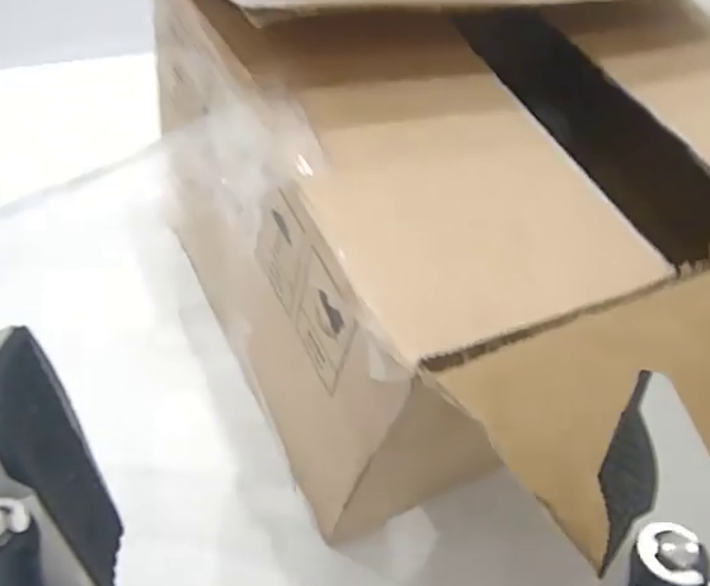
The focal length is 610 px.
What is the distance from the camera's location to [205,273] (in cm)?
34.3

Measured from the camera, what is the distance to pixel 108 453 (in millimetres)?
292

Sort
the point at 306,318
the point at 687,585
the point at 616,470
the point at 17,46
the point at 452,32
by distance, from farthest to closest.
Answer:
the point at 17,46
the point at 452,32
the point at 306,318
the point at 616,470
the point at 687,585

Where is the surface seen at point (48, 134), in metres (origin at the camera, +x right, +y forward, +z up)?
(-0.213, 0.423, 0.111)

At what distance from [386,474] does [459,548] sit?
93mm

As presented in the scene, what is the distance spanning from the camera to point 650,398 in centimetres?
11.4

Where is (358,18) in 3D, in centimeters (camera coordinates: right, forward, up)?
(0.2, 27.0, 11.8)

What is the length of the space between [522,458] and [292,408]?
14.1cm

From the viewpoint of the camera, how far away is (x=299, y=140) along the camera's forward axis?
0.707 feet

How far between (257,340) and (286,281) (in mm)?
67

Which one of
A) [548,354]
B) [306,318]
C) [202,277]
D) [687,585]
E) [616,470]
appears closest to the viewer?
[687,585]

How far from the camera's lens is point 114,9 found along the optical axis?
5.358 feet

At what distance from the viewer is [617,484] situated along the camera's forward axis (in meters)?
0.111

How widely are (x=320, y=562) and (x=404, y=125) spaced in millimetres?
200

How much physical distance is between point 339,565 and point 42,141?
1.125 ft

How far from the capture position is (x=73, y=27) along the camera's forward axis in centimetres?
155.3

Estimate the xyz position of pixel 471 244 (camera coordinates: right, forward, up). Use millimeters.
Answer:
(38, 199, 15)

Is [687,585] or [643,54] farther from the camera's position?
[643,54]

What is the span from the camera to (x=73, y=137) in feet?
1.393

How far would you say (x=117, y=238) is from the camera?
376 millimetres

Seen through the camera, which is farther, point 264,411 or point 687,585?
point 264,411

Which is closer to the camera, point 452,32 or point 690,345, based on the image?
point 690,345

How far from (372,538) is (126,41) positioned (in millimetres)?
1591
